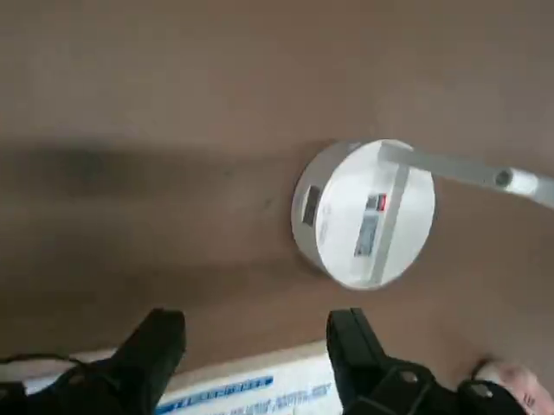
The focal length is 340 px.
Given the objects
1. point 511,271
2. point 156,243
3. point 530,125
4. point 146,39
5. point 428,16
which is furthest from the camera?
point 511,271

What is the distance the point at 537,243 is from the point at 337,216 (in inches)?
14.15

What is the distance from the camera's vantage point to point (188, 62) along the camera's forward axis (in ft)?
0.674

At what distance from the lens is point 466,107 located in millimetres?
320

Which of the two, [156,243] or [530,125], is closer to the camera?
[156,243]

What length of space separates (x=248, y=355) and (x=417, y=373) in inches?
8.08

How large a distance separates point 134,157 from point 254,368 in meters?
0.181

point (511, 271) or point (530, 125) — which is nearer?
point (530, 125)

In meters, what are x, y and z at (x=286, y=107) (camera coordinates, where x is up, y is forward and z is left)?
(0.074, 0.240, -0.005)

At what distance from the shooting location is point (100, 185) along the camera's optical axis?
0.199m

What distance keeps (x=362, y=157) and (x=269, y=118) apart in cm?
7.1

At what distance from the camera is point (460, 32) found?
297 millimetres

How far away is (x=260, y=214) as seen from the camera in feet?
0.820

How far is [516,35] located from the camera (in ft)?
1.080

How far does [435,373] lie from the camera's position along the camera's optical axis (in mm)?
397

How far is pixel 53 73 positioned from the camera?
17.8cm

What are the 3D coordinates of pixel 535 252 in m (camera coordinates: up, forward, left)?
(-0.054, 0.436, -0.336)

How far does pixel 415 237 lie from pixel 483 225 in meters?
0.153

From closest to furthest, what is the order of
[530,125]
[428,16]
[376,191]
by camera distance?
[376,191] → [428,16] → [530,125]

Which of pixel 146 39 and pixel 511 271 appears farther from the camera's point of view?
pixel 511 271

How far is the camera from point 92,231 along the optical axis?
202 millimetres

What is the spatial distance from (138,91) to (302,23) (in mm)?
121

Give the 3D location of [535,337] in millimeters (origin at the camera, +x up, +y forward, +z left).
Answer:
(-187, 489, -376)
